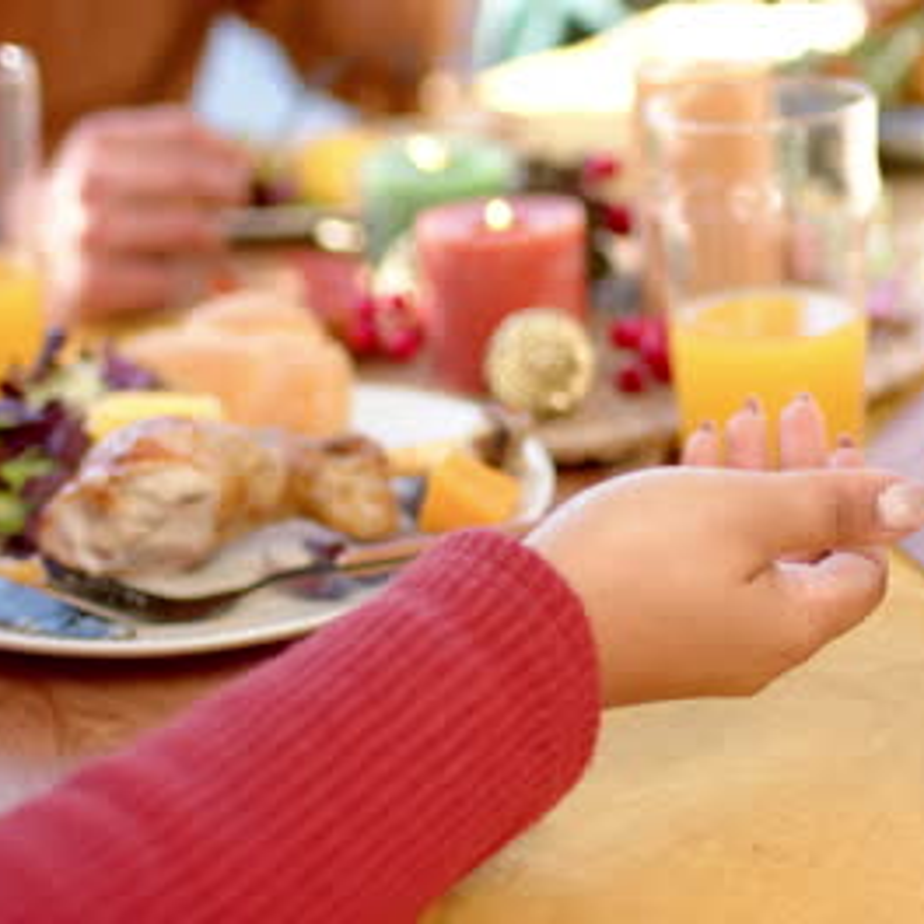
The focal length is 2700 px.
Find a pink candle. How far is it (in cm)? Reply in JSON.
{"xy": [495, 274], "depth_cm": 111.9}
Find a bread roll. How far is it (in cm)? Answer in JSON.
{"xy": [257, 362], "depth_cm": 103.6}
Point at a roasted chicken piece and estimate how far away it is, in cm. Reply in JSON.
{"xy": [208, 495], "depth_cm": 90.8}
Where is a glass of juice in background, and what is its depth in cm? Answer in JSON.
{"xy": [764, 239], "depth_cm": 104.9}
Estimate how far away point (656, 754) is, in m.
0.831
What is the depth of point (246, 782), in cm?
72.2
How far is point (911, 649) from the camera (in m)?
0.882
